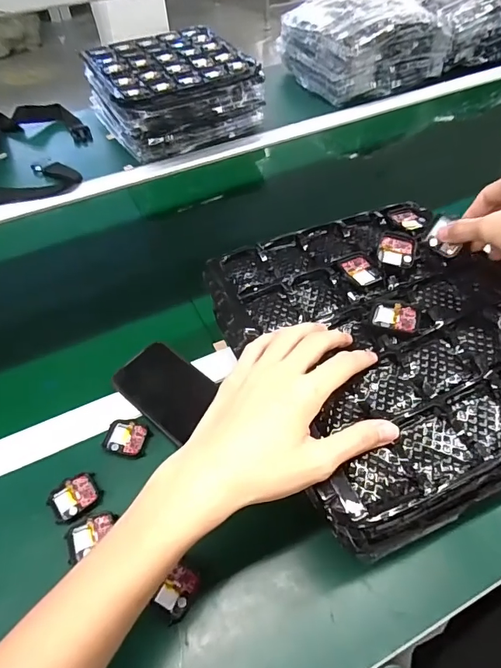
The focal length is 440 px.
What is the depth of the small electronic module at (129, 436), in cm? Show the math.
Opposite edges: (103, 439), (147, 439)
True size ≈ 4.7 cm
Apparent size = 147 − 103 = 44 px
Distance = focal length × true size / apparent size = 440 × 4.7 / 44 = 47.0 cm
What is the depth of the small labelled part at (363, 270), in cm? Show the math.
Opposite edges: (347, 259), (372, 284)
True size ≈ 3.6 cm
Apparent size = √((372 − 347)² + (284 − 259)²) = 35 px
Distance = focal length × true size / apparent size = 440 × 3.6 / 35 = 45.3 cm
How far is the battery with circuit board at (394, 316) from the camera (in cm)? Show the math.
Opposite edges: (373, 312), (417, 321)
True size ≈ 4.0 cm
Apparent size = √((417 − 373)² + (321 − 312)²) = 45 px
Distance = focal length × true size / apparent size = 440 × 4.0 / 45 = 39.1 cm
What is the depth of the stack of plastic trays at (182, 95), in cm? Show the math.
Opposite edges: (94, 112), (262, 70)
True size ≈ 34.5 cm
Apparent size = √((262 − 94)² + (112 − 70)²) = 173 px
Distance = focal length × true size / apparent size = 440 × 34.5 / 173 = 87.7 cm
